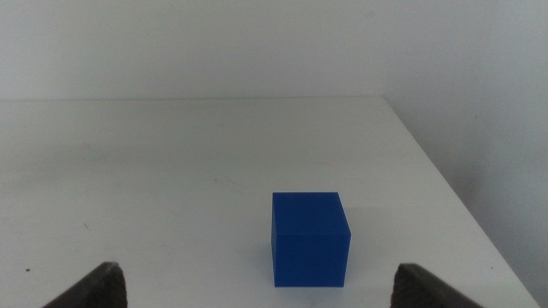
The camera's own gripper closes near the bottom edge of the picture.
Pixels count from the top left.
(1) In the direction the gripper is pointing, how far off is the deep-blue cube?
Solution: 163 mm
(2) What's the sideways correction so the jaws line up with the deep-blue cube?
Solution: 44 mm to the right
